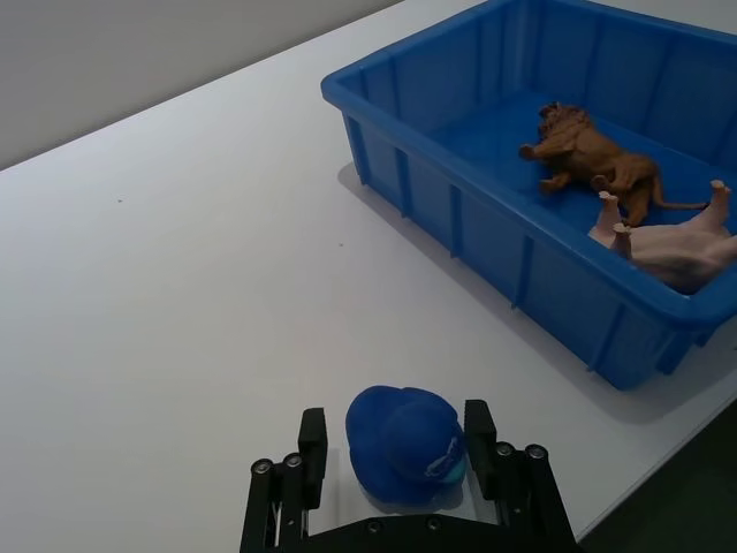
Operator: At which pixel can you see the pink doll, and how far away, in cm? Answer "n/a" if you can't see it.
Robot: column 674, row 244, 19.4 cm
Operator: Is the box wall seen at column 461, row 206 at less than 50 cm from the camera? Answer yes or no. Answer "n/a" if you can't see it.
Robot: yes
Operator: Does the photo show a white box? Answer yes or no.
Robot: no
